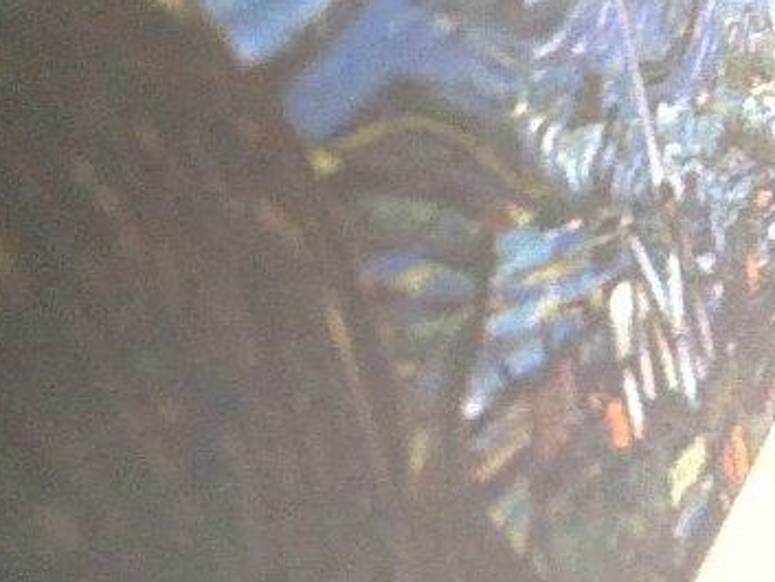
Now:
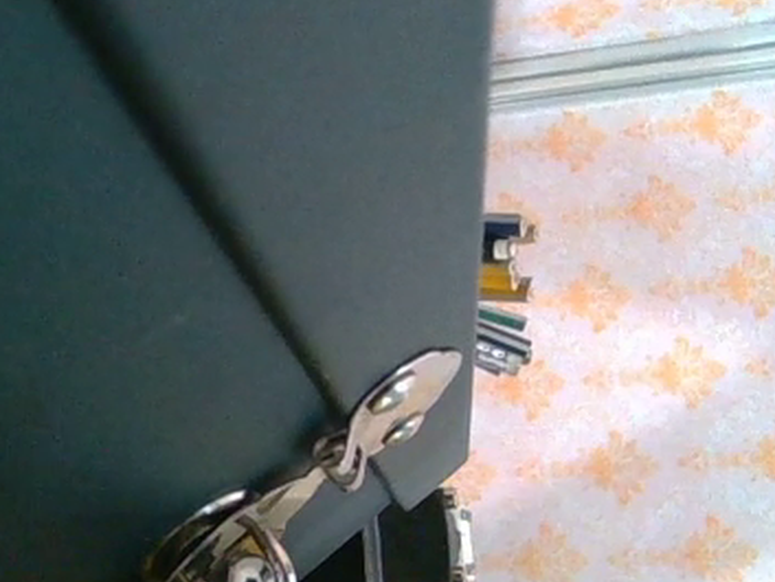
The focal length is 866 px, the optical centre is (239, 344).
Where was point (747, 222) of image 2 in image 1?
out of view
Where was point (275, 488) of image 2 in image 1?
on the gripper
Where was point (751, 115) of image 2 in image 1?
out of view
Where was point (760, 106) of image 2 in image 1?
out of view
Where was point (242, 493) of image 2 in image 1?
on the gripper
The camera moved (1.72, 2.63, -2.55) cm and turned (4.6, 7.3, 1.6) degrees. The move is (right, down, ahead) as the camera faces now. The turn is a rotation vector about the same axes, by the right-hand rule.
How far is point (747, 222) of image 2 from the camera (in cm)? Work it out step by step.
Same point in image 1: out of view, so can't triangulate
Estimated depth ≈ 70.3 cm
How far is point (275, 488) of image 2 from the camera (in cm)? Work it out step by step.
Same point in image 1: it moves with the camera, so can't triangulate
Estimated depth ≈ 9.1 cm
